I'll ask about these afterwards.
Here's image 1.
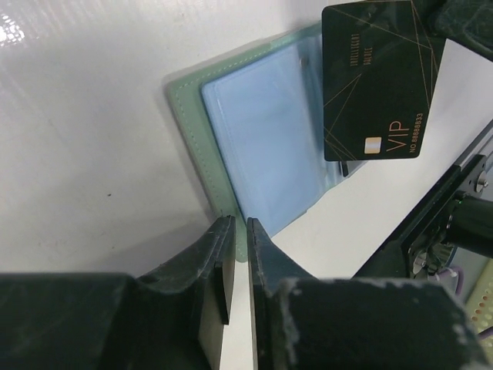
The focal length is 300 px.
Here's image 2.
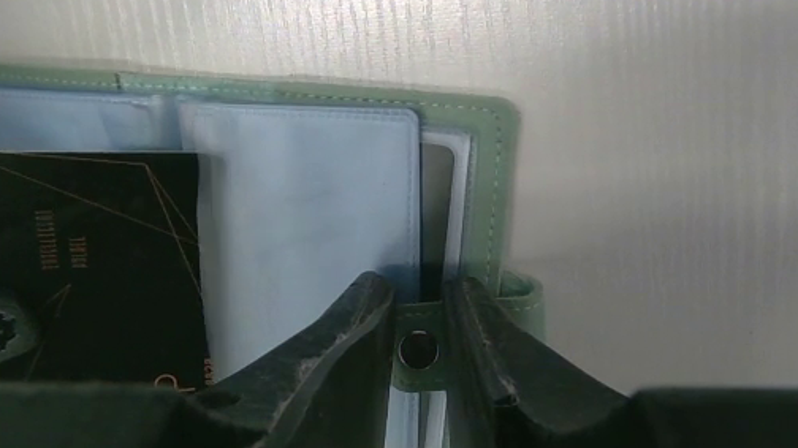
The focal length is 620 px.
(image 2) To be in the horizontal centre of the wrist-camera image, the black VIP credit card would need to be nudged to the right.
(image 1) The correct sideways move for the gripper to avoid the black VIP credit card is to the left.
